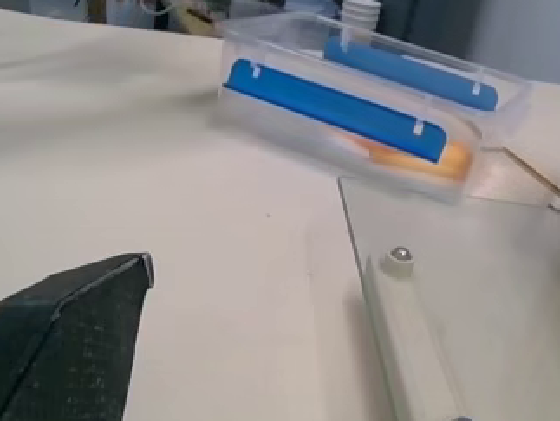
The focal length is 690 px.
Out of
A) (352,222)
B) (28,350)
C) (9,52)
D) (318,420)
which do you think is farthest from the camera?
(9,52)

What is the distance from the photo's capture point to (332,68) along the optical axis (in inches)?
16.55

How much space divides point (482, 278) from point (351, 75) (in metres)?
0.150

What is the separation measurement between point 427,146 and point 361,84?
5.6 cm

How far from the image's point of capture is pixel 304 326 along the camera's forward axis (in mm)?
290

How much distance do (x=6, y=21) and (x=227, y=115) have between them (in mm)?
227

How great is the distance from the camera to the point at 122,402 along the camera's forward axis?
0.299ft

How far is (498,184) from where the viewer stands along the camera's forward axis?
0.478 m

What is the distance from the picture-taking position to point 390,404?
251 millimetres

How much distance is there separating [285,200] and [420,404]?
0.203 meters

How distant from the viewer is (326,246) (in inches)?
14.15

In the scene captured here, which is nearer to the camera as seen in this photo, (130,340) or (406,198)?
(130,340)

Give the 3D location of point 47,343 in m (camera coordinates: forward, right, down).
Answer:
(0.071, -0.023, 0.013)

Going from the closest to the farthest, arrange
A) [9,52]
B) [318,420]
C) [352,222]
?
[318,420]
[352,222]
[9,52]

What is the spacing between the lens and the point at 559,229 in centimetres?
42.1

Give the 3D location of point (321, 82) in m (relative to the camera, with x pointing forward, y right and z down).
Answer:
(0.420, 0.026, -0.078)

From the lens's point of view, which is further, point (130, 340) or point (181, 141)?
point (181, 141)

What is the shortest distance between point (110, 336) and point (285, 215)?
30.0cm

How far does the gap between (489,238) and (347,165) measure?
0.109 metres

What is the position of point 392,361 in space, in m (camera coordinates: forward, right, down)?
(0.240, 0.040, 0.053)

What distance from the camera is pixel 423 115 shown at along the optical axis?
1.318 feet

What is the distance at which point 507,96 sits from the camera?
1.717 ft

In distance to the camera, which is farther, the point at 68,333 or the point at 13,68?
the point at 13,68
